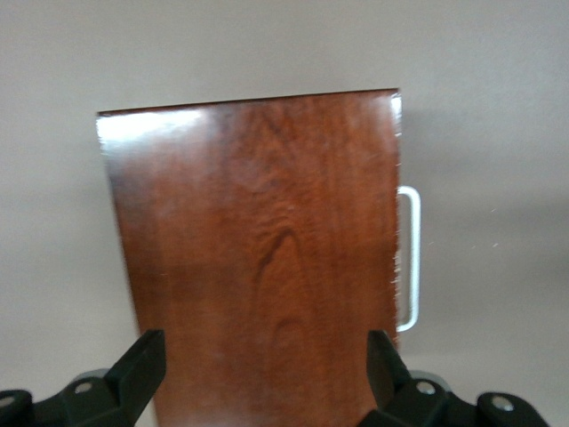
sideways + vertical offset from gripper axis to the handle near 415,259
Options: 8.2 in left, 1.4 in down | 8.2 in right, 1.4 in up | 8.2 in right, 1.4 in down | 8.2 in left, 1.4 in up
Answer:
8.2 in right, 1.4 in down
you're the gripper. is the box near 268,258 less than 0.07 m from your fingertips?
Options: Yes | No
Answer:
No
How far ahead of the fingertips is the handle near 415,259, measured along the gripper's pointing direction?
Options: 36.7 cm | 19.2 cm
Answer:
36.7 cm
